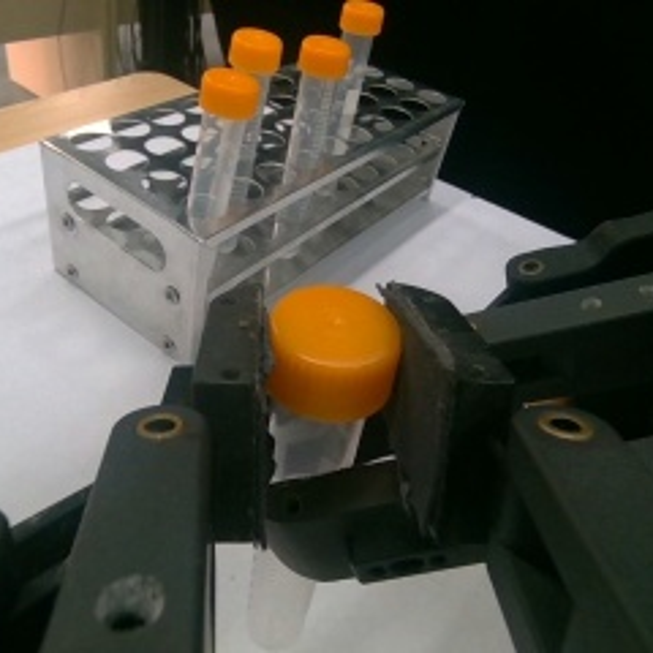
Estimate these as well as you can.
The real-world width of the orange cap at 333,327 is close to 20 mm.
